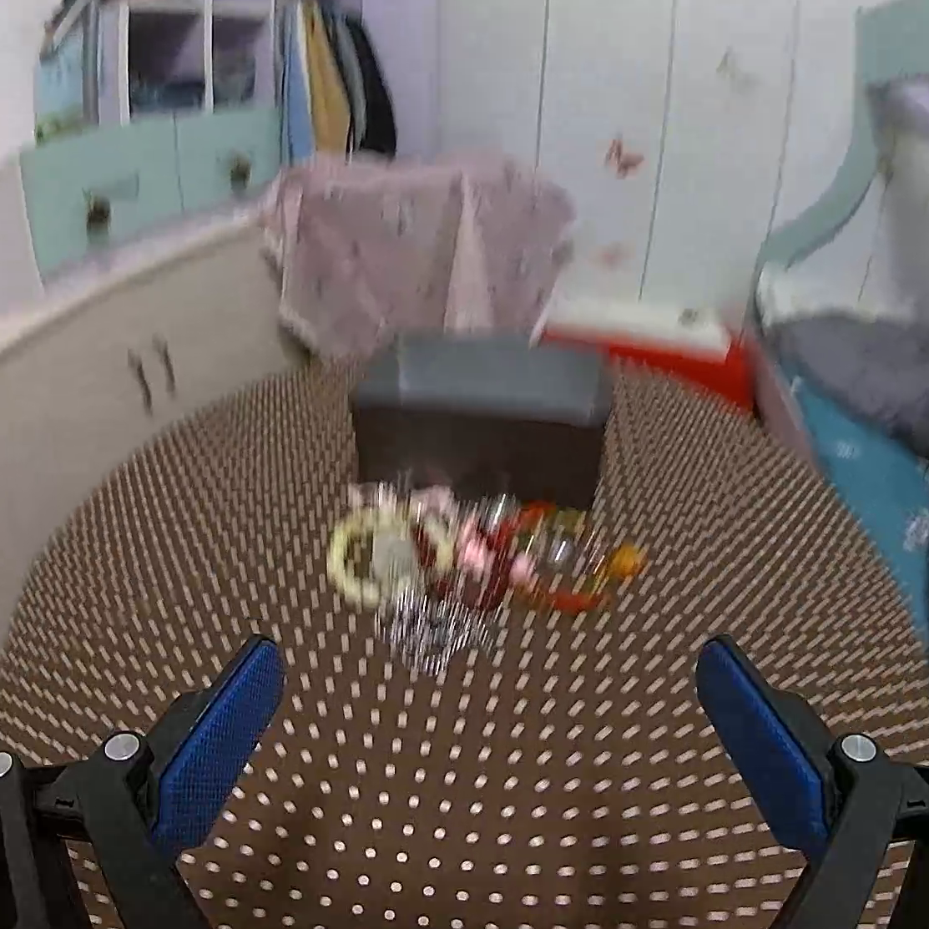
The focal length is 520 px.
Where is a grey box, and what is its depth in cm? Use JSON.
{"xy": [482, 429], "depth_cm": 26.8}
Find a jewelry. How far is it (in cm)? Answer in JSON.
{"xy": [473, 562], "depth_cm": 25.9}
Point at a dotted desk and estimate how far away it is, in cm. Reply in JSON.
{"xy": [490, 830], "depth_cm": 15.9}
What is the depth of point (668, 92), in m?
1.15
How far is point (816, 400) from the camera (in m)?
1.04
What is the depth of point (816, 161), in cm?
112.3
